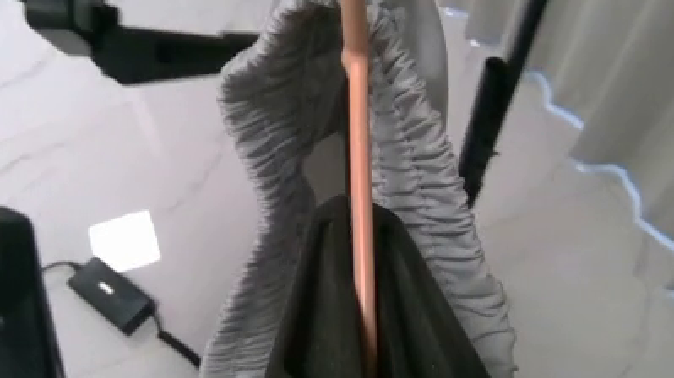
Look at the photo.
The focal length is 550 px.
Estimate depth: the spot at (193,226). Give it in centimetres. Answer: About 135.7 centimetres from the camera.
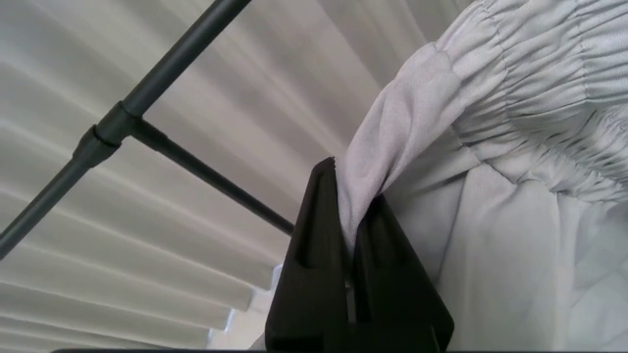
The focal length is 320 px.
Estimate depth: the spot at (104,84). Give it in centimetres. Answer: About 83.9 centimetres from the camera.
